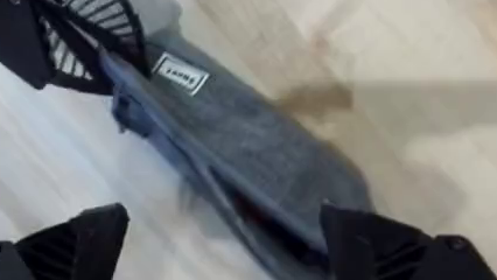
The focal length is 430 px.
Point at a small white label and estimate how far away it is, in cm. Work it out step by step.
Position in the image: (183, 74)
Edge pixels: (158, 59), (202, 86)
Size in pixels = √((202 - 158)² + (86 - 59)²) = 52 px
Real size ≈ 3.8 cm
Depth = focal length · real size / size in pixels = 430 · 3.8 / 52 = 31.4 cm
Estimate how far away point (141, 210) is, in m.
0.378
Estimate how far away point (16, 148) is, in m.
0.390
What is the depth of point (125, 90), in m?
0.259
